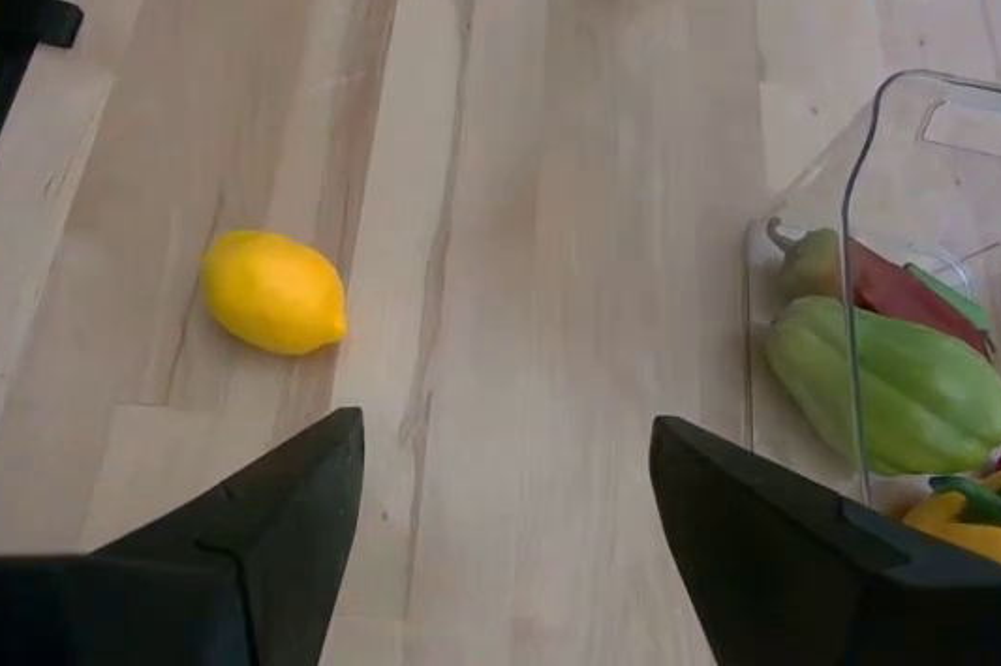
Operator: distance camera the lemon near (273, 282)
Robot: It's roughly 9.9 inches from the lens.
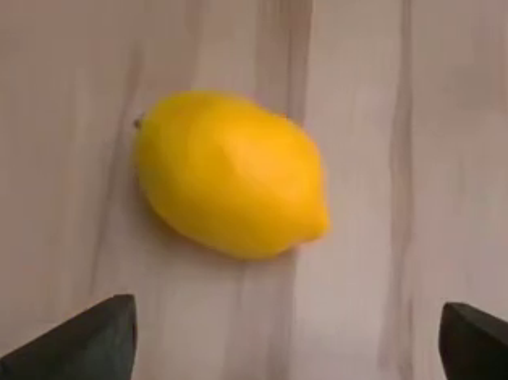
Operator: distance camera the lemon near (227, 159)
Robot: It's roughly 6.1 inches from the lens.
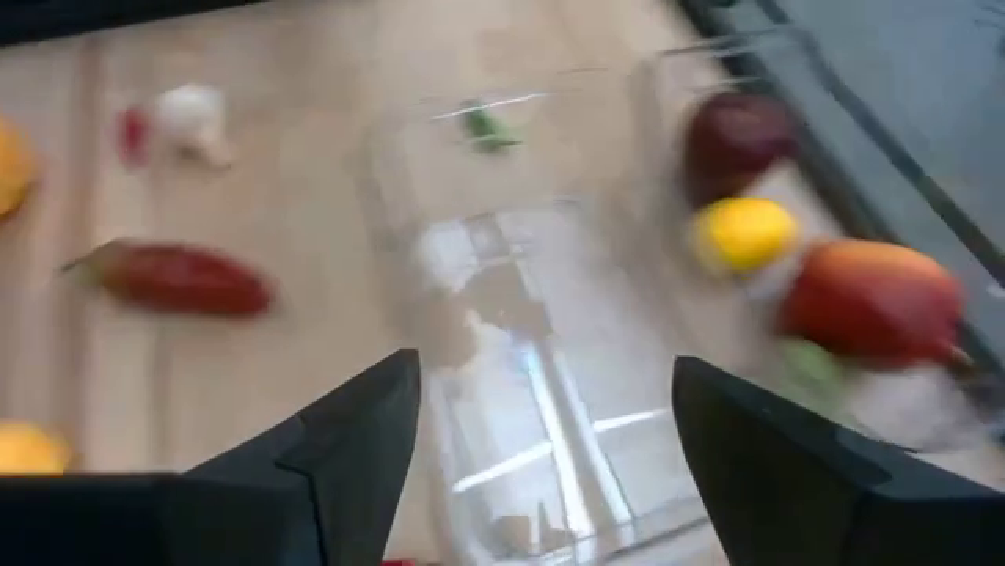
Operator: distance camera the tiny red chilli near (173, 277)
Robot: It's roughly 12.8 inches from the lens.
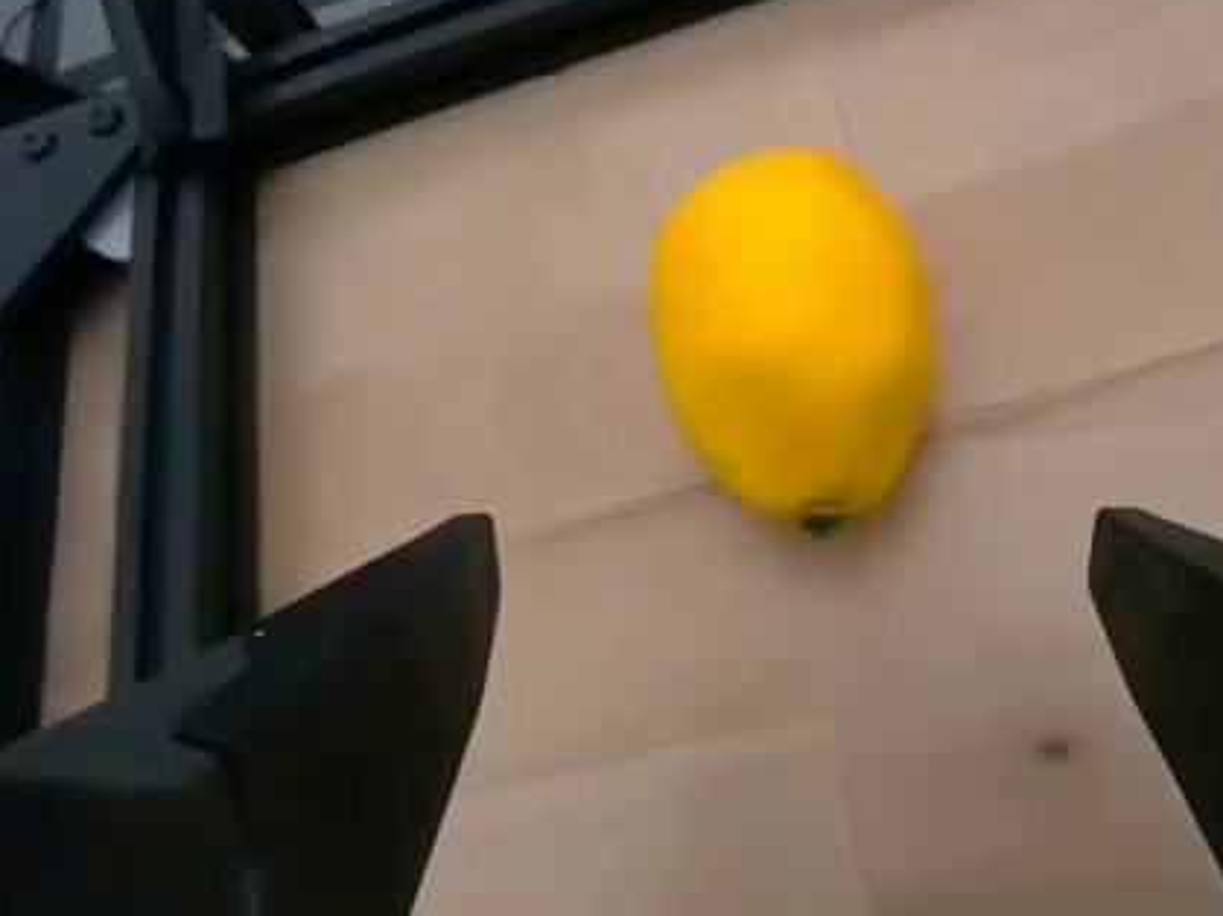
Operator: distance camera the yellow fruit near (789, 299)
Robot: It's roughly 5.8 inches from the lens.
